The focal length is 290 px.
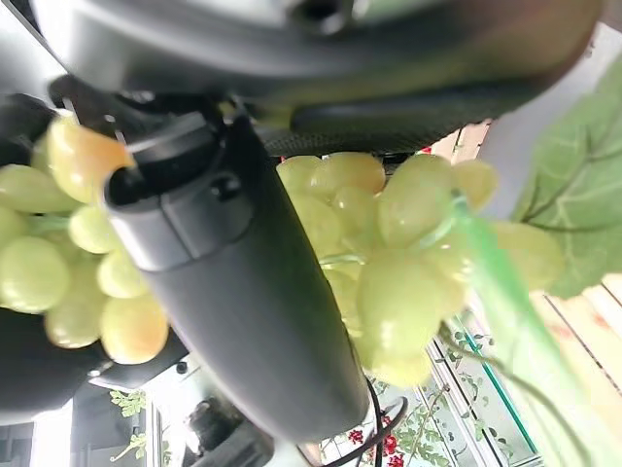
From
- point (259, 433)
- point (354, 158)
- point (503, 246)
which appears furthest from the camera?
point (259, 433)

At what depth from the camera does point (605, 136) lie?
81mm

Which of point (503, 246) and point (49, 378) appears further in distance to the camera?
point (49, 378)

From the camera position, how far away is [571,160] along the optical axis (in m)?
0.080

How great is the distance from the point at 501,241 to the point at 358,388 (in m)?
0.054

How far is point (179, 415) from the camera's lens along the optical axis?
0.144m

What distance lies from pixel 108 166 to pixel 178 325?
6.0 cm

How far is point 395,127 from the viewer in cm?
6.2

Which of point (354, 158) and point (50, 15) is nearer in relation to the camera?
point (50, 15)

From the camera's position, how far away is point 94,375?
0.131 meters

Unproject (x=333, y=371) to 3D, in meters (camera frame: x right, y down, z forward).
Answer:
(0.006, 0.032, 0.072)

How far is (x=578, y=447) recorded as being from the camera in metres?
0.088

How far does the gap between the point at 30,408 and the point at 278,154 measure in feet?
0.405

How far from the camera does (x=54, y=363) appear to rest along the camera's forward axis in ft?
0.364

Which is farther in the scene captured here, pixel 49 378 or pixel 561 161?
pixel 49 378

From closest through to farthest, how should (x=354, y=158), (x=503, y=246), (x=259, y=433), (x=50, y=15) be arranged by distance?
(x=50, y=15)
(x=503, y=246)
(x=354, y=158)
(x=259, y=433)

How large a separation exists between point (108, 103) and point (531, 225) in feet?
0.347

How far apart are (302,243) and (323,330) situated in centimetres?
2.1

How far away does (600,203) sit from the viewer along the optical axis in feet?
0.254

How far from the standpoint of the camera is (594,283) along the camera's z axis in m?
0.098

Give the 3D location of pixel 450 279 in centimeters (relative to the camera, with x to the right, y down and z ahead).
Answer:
(3.7, 1.0, 7.6)

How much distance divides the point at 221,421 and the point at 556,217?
0.485 ft

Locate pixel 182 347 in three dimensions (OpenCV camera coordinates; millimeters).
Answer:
(-67, 56, 155)
